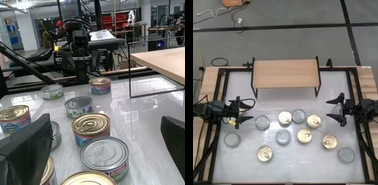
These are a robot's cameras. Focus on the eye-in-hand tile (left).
In the left-right direction, the gold-lidded can located at (x=90, y=126) is displaced from the claw by 1.6 centimeters left.
Moving straight along its axis, the tool tip reaches the level of the gold-lidded can located at (x=90, y=126) after 21.0 centimeters.
